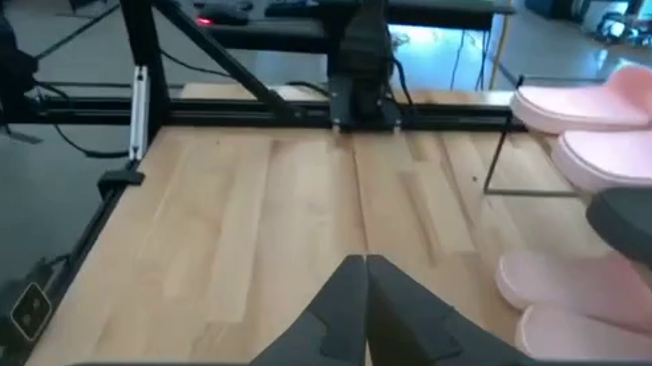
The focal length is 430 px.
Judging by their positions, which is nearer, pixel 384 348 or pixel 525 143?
pixel 384 348

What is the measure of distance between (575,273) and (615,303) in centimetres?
4.7

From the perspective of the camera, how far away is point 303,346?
0.200ft

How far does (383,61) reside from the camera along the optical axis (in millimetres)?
710

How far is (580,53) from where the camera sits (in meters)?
3.64

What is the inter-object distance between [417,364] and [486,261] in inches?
19.28

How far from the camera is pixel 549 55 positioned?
3591mm

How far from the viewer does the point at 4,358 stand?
0.39 metres

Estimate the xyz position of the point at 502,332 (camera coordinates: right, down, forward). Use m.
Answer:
(0.181, 0.154, 0.433)

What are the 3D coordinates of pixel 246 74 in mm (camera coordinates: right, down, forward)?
(-133, -180, 720)

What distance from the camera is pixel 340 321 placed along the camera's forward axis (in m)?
0.07

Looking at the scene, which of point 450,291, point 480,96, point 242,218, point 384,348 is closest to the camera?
point 384,348

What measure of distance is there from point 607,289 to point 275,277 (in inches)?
14.27

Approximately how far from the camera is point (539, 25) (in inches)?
169.25

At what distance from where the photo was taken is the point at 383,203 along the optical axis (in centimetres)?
60.4

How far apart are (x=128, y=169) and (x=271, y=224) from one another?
10.14 inches

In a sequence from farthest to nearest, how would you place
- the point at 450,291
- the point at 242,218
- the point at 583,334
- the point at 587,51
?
the point at 587,51, the point at 242,218, the point at 450,291, the point at 583,334

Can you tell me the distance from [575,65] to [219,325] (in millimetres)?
3788

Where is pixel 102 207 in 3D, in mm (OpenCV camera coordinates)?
(-302, 33, 579)

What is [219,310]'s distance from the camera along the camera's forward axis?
1.464ft

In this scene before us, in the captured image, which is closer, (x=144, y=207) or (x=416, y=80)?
(x=144, y=207)

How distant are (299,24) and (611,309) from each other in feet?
2.86

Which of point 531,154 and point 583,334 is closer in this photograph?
point 583,334
